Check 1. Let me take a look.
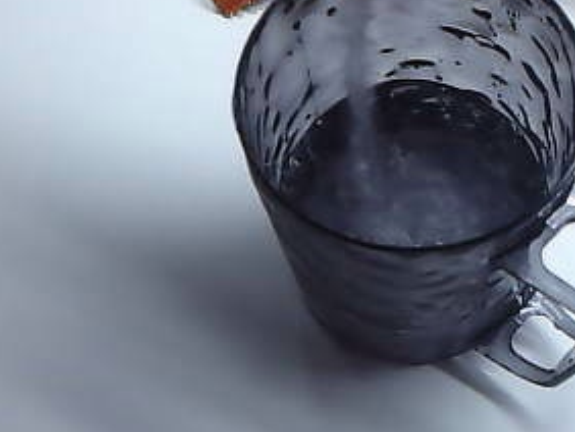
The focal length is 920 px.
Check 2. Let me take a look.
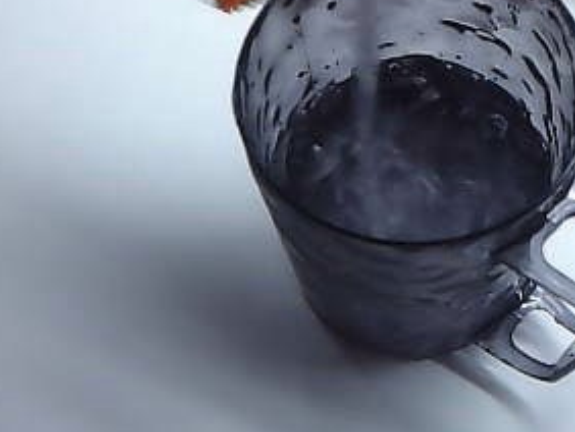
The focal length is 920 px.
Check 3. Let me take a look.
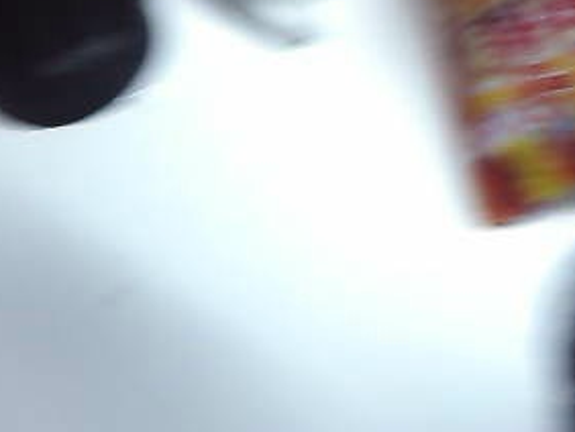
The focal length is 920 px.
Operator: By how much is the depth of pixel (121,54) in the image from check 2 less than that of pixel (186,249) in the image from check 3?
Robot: 5.1 cm
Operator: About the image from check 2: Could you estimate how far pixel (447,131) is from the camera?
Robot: 25.3 cm
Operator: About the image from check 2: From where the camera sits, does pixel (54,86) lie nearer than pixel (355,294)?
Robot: nope
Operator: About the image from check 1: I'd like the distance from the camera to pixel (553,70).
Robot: 20.7 cm
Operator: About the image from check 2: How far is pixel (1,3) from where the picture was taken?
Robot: 33.0 cm
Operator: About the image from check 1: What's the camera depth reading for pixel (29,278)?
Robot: 29.1 cm
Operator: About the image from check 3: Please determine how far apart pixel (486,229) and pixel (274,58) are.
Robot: 13.2 cm
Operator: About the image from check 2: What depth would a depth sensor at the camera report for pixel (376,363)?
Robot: 26.7 cm
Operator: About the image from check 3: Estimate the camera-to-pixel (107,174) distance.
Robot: 39.7 cm
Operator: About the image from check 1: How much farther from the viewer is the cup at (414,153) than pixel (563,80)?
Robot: 7.1 cm
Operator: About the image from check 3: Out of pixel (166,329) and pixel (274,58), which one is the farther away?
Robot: pixel (274,58)
